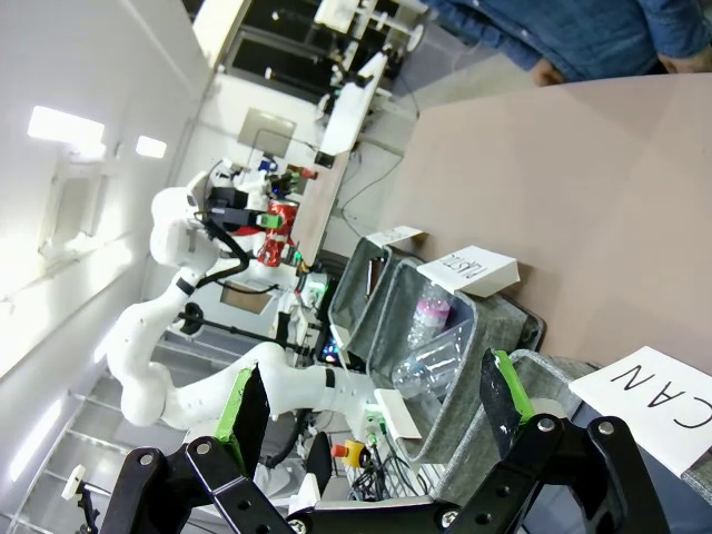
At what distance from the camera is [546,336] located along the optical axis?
42.7cm

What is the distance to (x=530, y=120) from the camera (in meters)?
0.541

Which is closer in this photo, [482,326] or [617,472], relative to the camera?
[617,472]

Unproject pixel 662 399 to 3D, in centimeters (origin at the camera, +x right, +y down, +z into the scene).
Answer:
(19.7, 7.6, 19.3)

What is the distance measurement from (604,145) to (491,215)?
0.252m

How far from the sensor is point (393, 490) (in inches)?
32.66

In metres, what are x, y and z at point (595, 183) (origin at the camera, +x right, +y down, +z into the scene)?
(0.278, -0.108, 0.390)

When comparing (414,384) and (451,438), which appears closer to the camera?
(451,438)

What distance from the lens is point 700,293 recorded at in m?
0.238

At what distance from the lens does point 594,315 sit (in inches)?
14.27

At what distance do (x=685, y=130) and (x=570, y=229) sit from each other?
188 mm

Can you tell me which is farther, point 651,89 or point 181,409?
point 181,409

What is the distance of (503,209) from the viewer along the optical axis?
1.925 ft

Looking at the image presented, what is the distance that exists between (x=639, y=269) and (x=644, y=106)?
0.177m

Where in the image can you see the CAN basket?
[553,377]

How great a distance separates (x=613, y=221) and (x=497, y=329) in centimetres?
17.2

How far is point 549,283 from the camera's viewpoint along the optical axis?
44.3 centimetres

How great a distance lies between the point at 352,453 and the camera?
3.470 ft
